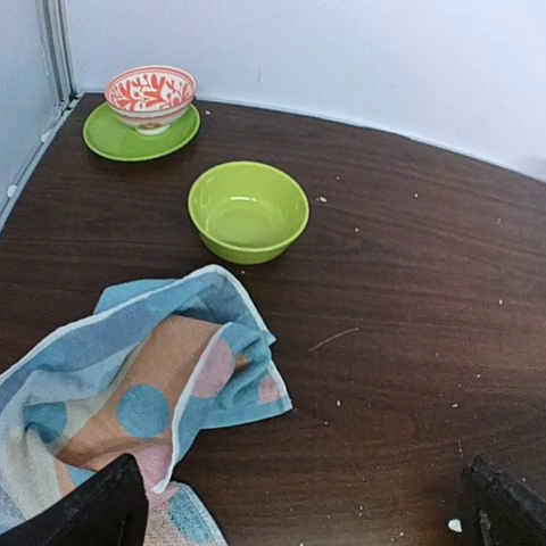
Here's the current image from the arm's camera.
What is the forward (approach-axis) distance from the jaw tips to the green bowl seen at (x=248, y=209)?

Approximately 12.8 inches

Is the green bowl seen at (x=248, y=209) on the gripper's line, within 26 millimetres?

Nope

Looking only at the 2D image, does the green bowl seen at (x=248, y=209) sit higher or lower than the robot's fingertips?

Higher

